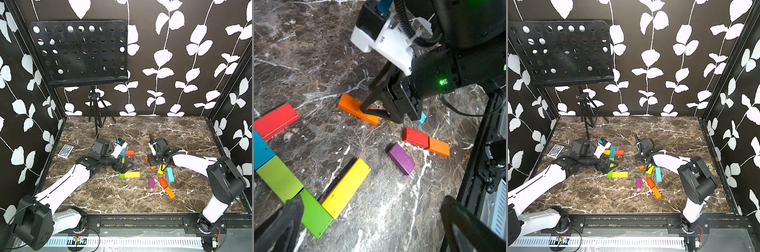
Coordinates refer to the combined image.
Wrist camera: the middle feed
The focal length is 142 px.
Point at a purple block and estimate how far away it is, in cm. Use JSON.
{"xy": [401, 158], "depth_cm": 28.7}
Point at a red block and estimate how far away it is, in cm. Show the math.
Location: (274, 121)
Edge pixels: (269, 112), (281, 130)
Apparent size = √((281 − 269)² + (130 − 112)²) = 22 px
Real size ≈ 3.3 cm
Distance = focal length × real size ÷ apparent size = 142 × 3.3 ÷ 22 = 21.3 cm
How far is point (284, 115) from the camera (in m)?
0.232
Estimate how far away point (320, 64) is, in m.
0.312
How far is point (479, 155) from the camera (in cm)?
39.5
